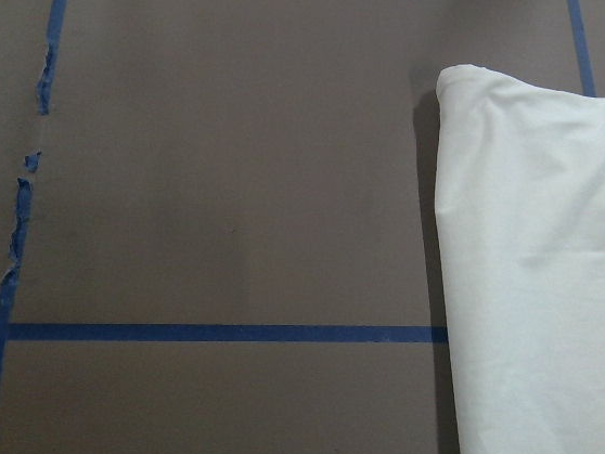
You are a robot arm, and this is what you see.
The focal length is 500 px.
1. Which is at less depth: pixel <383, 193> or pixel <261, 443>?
Pixel <261, 443>.
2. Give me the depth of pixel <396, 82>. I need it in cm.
36.6 centimeters.
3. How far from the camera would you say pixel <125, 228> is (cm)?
32.6 centimeters.
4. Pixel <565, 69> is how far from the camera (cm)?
37.9 centimeters.
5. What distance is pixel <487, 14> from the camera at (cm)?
38.8 centimeters.
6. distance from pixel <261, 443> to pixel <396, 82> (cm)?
25.9 centimeters.
